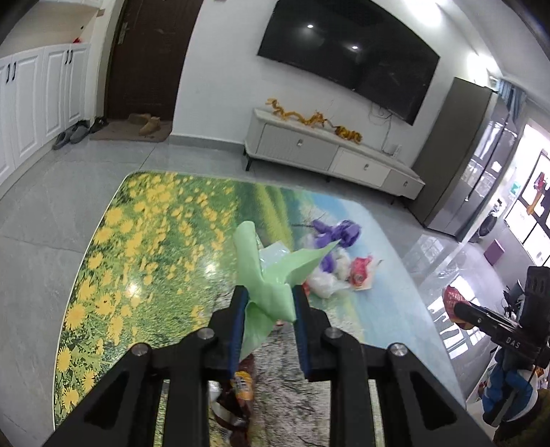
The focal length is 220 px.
### What's the camera depth reading for the spot at (101, 324)?
164 mm

### Report the depth value at the spot at (215, 288).
256 mm

### Estimate the depth separation of the spot at (321, 217) relative to the spot at (371, 314).
157 mm

### How far is the spot at (335, 65) located from the spot at (215, 288)?
1735 mm

### Depth-wise, which is further back, the spot at (426, 192) or the spot at (338, 78)?
the spot at (426, 192)

### How far does the camera sit from the spot at (335, 65)?
1302 mm

### Length of the straight line joining the spot at (101, 324) and the spot at (338, 78)?
1859 mm

